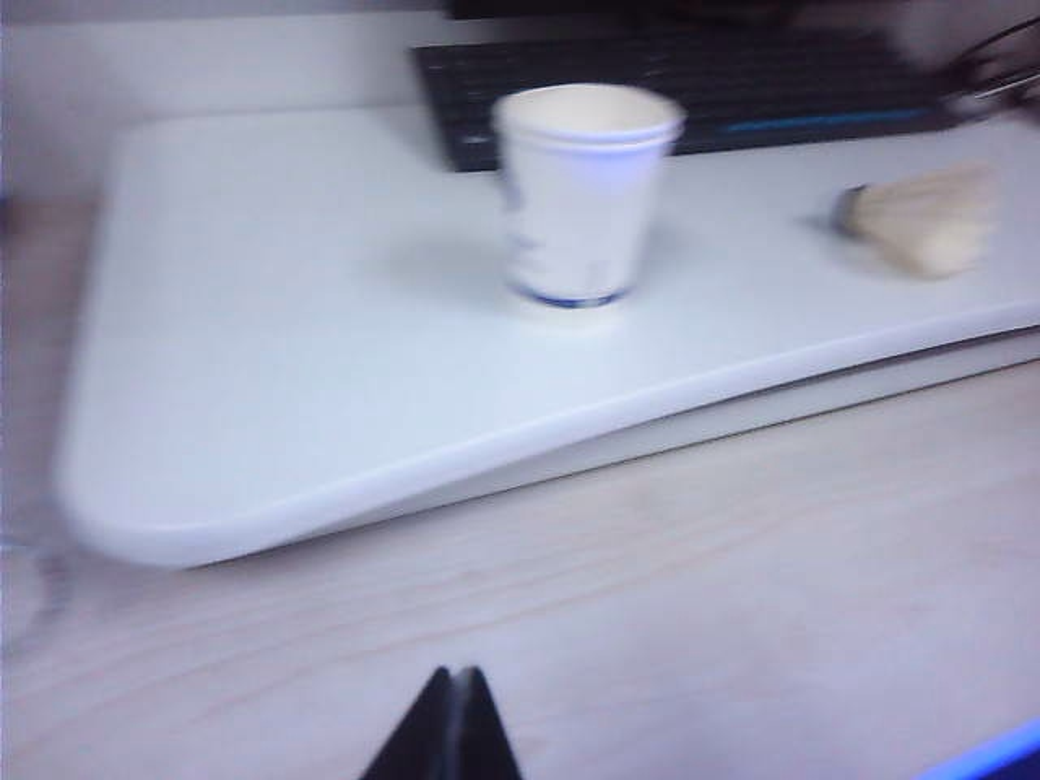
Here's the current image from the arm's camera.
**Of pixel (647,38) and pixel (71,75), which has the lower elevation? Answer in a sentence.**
It's pixel (71,75).

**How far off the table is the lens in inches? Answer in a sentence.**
It's 7.0 inches up.

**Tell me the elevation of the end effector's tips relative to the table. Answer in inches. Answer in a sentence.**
I'd estimate 3.6 inches.

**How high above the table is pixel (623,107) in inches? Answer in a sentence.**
It's 3.5 inches up.

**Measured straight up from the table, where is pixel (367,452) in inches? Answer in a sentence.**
It's 0.0 inches up.

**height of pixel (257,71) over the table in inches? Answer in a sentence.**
Its height is 1.1 inches.

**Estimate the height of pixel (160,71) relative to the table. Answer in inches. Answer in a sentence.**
Its height is 1.3 inches.

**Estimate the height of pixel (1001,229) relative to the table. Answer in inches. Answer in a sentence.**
It's 0.0 inches up.

